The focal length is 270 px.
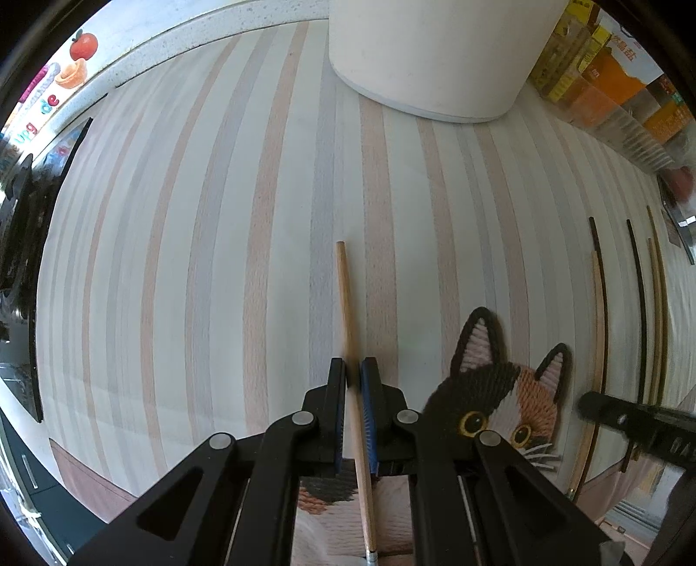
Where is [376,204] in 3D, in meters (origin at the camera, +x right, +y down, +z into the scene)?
(0.015, -0.050, 0.145)

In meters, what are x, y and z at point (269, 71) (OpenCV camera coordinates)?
(-0.069, -0.190, 0.160)

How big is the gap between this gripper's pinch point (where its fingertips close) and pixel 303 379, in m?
0.026

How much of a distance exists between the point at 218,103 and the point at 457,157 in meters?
0.190

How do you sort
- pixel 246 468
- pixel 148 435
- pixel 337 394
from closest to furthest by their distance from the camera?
pixel 246 468 < pixel 337 394 < pixel 148 435

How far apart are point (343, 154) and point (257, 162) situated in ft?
0.180

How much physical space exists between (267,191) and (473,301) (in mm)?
135

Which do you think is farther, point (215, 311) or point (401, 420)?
point (215, 311)

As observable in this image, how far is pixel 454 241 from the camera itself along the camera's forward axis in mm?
143

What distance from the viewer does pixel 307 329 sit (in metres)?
0.135

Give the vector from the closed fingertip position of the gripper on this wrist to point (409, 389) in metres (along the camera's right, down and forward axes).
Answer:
(0.031, 0.016, 0.001)

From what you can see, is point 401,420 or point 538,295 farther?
point 538,295

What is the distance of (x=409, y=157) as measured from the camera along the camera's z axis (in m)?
0.150

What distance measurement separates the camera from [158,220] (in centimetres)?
14.1

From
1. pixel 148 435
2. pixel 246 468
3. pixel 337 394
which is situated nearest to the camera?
pixel 246 468

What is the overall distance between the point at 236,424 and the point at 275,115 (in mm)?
202

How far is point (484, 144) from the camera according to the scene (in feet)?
0.508

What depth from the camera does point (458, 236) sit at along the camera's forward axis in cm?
14.4

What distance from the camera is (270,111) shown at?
15.3 cm

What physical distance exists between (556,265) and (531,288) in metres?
0.033

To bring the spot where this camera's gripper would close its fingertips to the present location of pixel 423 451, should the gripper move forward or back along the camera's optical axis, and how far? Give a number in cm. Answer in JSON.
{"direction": "back", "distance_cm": 7.5}

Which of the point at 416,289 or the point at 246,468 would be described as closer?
the point at 246,468

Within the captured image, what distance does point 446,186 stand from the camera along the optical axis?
0.148 metres

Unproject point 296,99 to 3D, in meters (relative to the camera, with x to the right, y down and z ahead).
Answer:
(-0.040, -0.143, 0.155)

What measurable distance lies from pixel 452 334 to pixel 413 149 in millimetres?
117

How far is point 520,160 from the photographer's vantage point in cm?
15.5

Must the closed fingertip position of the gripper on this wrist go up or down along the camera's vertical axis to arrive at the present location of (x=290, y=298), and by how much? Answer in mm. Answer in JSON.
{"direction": "up", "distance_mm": 33}
